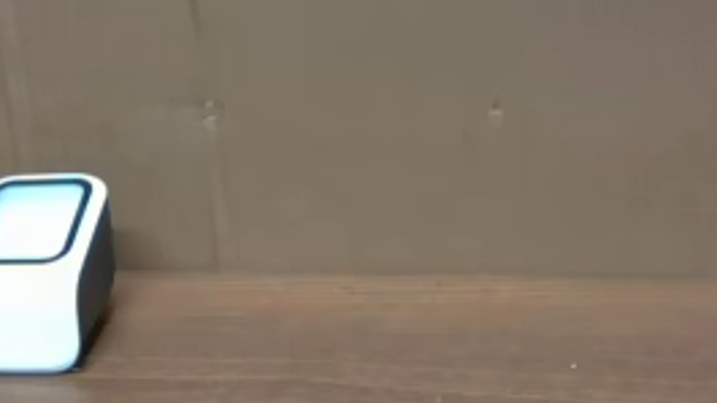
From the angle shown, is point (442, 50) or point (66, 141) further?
point (66, 141)

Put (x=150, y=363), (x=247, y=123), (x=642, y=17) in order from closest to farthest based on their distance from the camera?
(x=150, y=363) → (x=642, y=17) → (x=247, y=123)

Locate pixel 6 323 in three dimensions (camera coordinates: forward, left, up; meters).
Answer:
(0.497, 0.209, -0.071)

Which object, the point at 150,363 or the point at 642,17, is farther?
the point at 642,17

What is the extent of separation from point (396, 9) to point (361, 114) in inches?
2.83

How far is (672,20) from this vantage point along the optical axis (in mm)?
580

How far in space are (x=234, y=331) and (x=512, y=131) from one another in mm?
227

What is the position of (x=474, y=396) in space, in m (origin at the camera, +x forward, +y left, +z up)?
(0.486, -0.063, -0.108)

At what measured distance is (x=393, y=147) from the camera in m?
0.62

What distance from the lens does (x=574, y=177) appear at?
61.6cm

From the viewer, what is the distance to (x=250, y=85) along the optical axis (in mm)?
616

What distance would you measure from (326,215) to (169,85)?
0.474 ft

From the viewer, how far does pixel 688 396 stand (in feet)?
1.60

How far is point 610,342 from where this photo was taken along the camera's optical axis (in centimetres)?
54.5

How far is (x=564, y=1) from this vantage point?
1.909ft

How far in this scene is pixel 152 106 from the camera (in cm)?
62.8

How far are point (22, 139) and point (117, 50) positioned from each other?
4.14 inches

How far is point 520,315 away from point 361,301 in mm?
105

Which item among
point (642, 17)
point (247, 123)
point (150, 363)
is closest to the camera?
point (150, 363)

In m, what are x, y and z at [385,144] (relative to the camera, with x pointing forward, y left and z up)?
(0.621, -0.016, 0.038)

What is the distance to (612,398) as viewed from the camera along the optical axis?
19.05 inches

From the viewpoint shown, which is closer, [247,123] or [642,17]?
[642,17]

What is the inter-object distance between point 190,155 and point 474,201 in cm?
20.4
